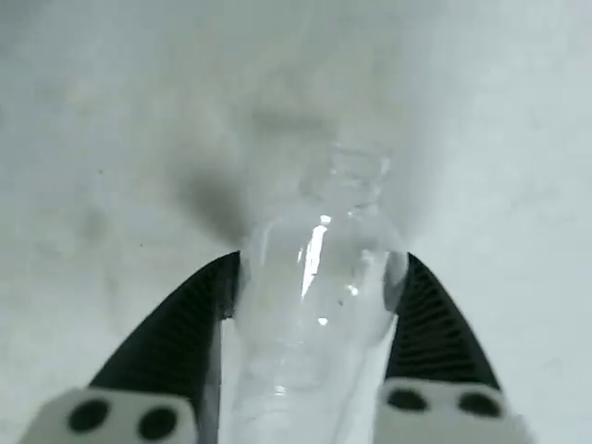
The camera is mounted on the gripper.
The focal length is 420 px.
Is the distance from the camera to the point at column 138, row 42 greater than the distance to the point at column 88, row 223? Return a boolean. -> False
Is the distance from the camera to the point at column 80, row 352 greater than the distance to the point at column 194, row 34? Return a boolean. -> True
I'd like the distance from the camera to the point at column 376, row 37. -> 4 inches
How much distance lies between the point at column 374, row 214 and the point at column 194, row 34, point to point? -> 3 inches
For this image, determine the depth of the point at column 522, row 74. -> 4 inches
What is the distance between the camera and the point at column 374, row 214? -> 5 inches
